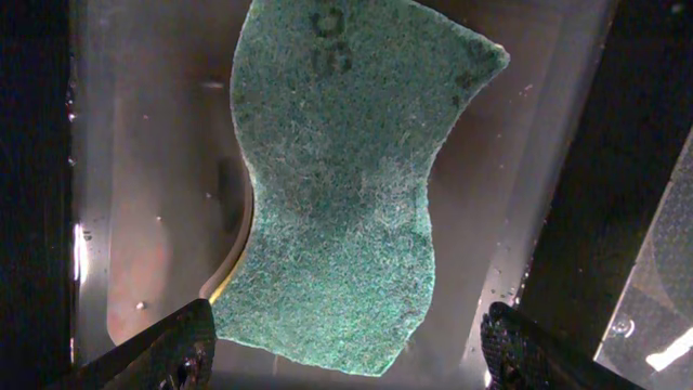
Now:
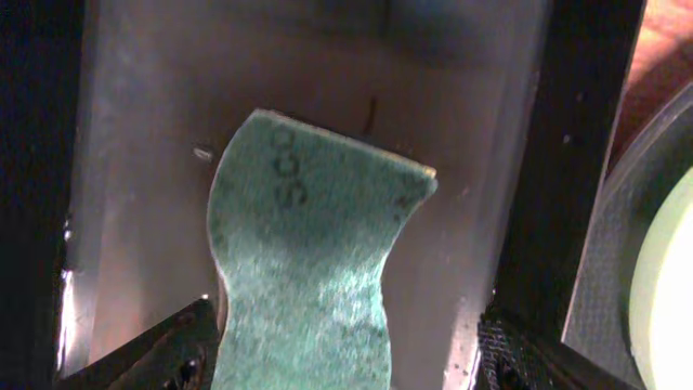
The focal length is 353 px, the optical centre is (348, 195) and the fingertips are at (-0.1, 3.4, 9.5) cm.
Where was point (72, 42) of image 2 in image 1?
out of view
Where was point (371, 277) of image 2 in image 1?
[419, 175]
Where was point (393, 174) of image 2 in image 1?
[457, 42]
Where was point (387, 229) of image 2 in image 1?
[443, 114]
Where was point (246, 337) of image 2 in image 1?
[275, 235]
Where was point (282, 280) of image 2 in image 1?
[318, 167]
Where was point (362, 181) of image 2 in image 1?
[418, 48]
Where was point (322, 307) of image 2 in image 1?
[362, 203]
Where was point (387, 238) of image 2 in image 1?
[441, 127]
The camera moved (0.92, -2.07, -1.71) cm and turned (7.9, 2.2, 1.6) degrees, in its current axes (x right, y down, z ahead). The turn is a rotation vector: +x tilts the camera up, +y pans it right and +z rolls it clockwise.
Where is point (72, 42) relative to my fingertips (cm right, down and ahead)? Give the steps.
Same point in image 1: out of view, so can't triangulate
Depth ≈ 11.3 cm
Right of the camera ≈ -9.0 cm
Down from the camera ≈ -5.0 cm
From the fingertips = (right, down, depth) − fingertips = (-9.0, -5.0, 11.3) − (-0.1, 3.4, 9.5) = (-8.9, -8.4, 1.8) cm
Between the fingers? no
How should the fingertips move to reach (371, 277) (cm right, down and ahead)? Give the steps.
Same point in image 1: (419, 175)
Lens distortion: small
Without the rotation = (419, 175) rotated by (-7.9, -2.2, -1.6) degrees = (405, 222)
Shift in y = 222 − 277 = -55 px
Pixels from centre = 222 − 195 = 27 px
Depth = (focal length × move down − pixels from centre × move ahead) / shift = (353 × (-2.07) − 27 × (-1.71)) / (-55) = (-730.71 − (-46.17)) / (-55) = -684.54 / (-55) = 12.4 cm
Right of the camera = (x − centre x) × depth / focal length = (371 − 348) × 12.4 / 353 = 0.8 cm
Down from the camera = (y − centre y) × depth / focal length = (277 − 195) × 12.4 / 353 = 2.9 cm
From the fingertips = (right, down, depth) − fingertips = (0.8, 2.9, 12.4) − (-0.1, 3.4, 9.5) = (0.9, -0.5, 2.9) cm
Between the fingers? no
